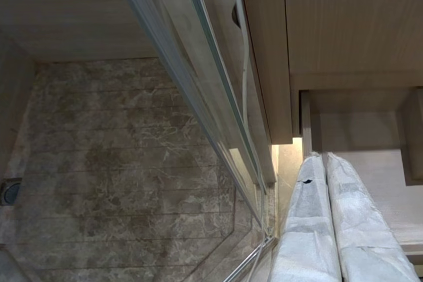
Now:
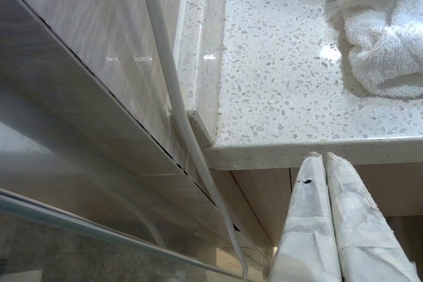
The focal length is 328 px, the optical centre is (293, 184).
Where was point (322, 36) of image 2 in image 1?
out of view
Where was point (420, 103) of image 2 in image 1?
out of view
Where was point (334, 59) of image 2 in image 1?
out of view
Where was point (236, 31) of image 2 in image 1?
out of view
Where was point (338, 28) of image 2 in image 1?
out of view
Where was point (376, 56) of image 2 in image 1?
out of view
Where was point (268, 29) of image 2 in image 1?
out of view
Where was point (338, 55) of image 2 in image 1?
out of view
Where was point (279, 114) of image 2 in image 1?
out of view
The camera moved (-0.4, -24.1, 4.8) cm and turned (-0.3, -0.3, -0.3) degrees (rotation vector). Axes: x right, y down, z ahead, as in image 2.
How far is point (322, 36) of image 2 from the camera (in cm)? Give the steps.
In image 1: out of view, so can't triangulate
Depth: about 29.0 cm
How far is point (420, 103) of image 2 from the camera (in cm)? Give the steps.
In image 1: out of view, so can't triangulate
Depth: about 26.0 cm
